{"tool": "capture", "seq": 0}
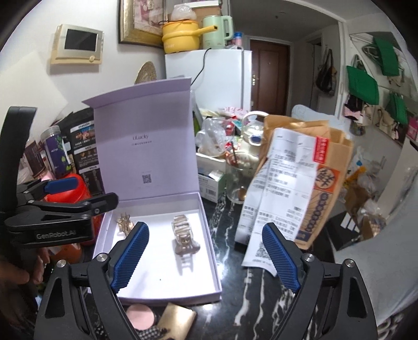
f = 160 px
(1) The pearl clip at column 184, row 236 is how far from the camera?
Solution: Roughly 24.1 cm
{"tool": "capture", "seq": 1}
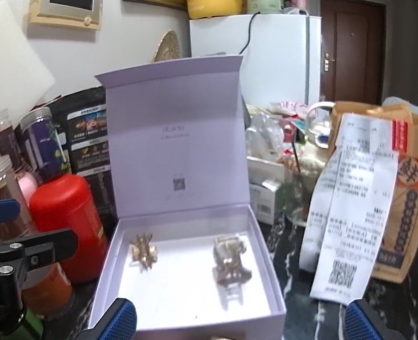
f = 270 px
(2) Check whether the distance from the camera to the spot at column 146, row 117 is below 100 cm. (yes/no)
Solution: Yes
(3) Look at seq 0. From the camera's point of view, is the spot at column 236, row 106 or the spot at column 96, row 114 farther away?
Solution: The spot at column 236, row 106
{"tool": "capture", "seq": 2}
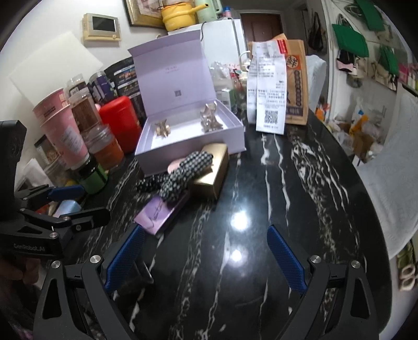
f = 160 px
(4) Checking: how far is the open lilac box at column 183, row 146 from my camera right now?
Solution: Roughly 30.2 cm
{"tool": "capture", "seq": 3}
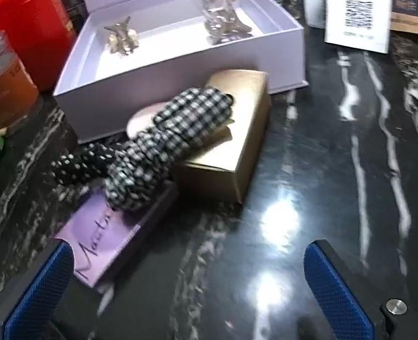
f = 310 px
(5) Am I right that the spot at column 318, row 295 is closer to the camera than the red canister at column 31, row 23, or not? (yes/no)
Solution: Yes
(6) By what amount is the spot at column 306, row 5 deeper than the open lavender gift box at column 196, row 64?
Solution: Roughly 7.4 cm
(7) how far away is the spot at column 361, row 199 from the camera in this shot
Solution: Roughly 18.5 cm
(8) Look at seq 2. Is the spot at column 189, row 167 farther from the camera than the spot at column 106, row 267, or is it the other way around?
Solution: The spot at column 189, row 167
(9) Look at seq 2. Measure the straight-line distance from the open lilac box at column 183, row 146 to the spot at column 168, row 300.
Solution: Roughly 25.8 cm
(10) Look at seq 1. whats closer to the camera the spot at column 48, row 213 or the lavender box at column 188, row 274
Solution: The spot at column 48, row 213
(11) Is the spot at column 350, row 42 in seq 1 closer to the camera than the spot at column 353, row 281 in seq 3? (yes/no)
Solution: No
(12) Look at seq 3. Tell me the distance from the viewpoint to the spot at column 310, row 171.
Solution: Roughly 20.8 cm
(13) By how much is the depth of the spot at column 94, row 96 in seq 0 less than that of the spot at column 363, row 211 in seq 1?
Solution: 7.5 cm
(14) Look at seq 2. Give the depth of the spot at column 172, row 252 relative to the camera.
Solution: Roughly 20.2 cm
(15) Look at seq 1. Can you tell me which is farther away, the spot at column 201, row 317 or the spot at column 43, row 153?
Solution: The spot at column 43, row 153
